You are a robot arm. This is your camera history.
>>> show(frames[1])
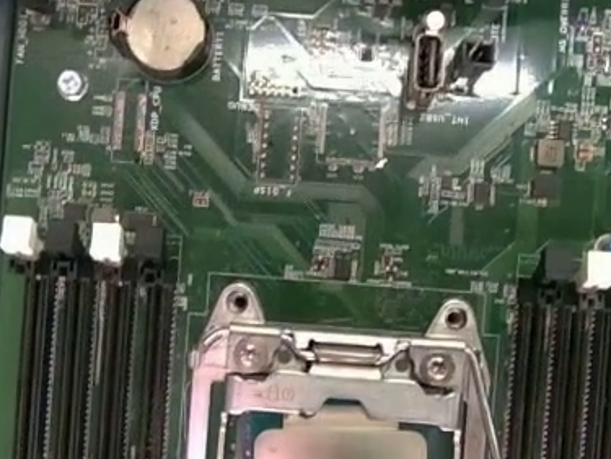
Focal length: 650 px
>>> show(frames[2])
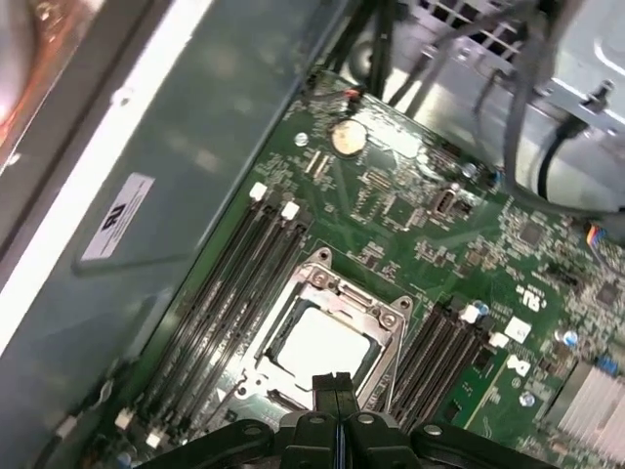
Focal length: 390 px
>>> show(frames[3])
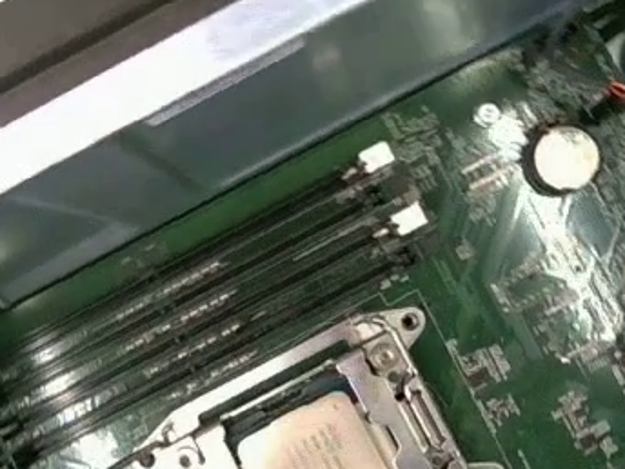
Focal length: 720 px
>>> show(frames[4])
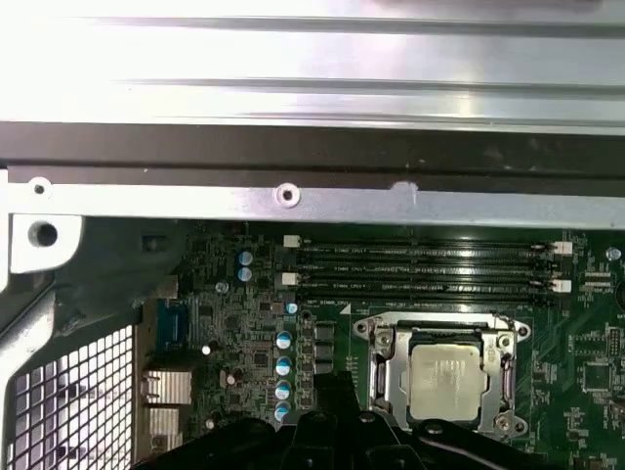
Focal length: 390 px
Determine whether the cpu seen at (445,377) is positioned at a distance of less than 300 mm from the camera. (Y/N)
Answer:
Y
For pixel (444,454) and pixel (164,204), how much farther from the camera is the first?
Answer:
About 24 mm
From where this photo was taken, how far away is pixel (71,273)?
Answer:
About 97 mm
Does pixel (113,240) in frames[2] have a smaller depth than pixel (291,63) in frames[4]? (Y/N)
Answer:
Y
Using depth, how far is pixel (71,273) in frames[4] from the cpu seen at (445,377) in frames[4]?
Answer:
About 194 mm
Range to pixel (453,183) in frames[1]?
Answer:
About 167 mm
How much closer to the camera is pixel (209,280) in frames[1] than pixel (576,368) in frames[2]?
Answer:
61 mm
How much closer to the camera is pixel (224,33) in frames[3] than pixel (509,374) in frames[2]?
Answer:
150 mm
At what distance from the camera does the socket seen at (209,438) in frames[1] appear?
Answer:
About 160 mm
